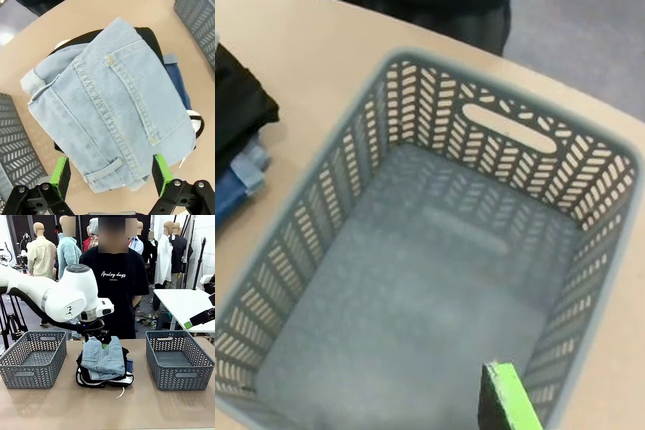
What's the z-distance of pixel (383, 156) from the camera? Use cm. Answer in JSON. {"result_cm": 49.5}
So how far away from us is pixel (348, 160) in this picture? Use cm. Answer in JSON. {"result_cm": 40.9}
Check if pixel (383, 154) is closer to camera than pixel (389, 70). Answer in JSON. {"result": false}
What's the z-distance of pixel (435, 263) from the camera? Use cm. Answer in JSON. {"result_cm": 45.9}
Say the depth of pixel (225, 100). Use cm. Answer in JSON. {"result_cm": 43.3}
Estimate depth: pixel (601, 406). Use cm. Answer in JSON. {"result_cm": 42.0}
